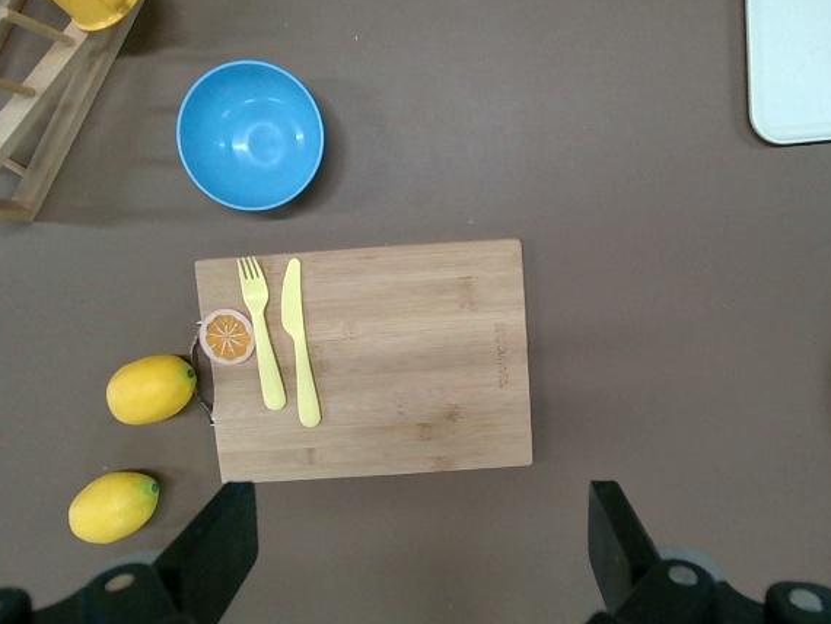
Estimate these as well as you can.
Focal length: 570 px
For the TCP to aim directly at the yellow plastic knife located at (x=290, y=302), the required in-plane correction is 160 millimeters left and 5 millimeters up.
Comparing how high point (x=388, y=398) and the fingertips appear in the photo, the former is higher.
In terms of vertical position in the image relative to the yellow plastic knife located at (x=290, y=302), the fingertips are further down.
